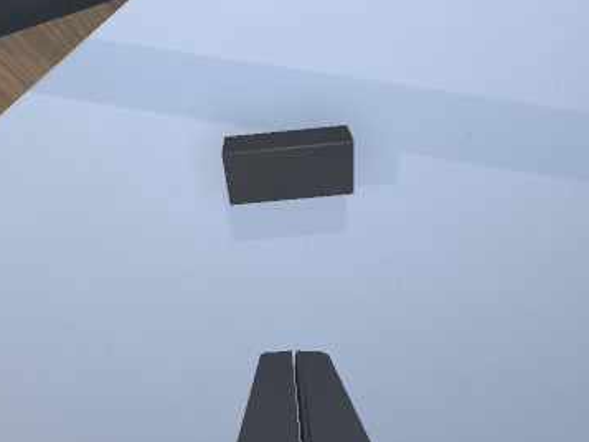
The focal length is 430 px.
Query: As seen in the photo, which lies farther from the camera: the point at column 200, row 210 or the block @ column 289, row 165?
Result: the point at column 200, row 210
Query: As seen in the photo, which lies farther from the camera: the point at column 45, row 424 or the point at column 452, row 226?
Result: the point at column 45, row 424
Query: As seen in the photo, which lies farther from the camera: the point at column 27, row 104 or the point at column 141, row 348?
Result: the point at column 141, row 348
